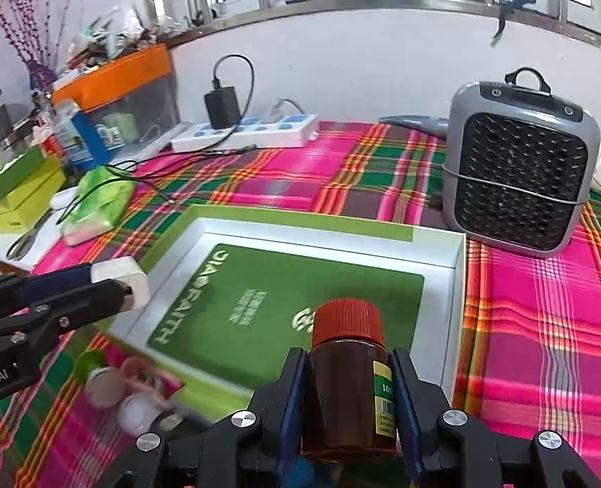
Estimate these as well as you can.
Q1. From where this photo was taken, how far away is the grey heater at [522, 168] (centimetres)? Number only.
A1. 17.7

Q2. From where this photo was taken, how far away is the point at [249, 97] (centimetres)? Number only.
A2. 62.5

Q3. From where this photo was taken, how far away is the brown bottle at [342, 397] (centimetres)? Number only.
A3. 8.6

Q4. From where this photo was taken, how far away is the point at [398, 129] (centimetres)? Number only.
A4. 44.6

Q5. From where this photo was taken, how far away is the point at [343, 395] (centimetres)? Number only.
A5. 8.6

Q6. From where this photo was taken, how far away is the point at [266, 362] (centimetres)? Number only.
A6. 19.2

